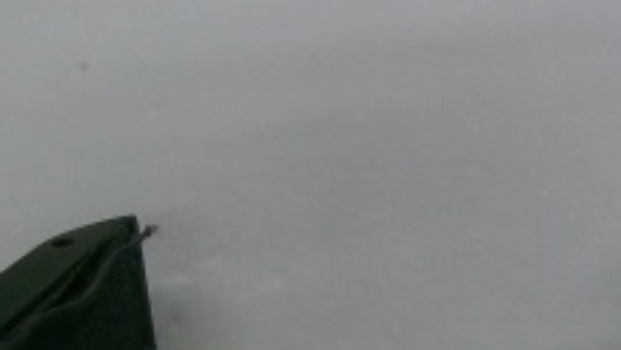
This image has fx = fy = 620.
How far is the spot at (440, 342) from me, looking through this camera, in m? Maybe 0.123 m.
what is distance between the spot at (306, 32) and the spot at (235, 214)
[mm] Estimated: 51 mm.
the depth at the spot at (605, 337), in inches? Somewhere near 4.6 in.
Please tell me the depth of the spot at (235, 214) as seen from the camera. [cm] It's 14.2 cm away.
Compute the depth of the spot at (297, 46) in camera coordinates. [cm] Roughly 16.0 cm from the viewpoint.
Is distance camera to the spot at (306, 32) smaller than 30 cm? yep
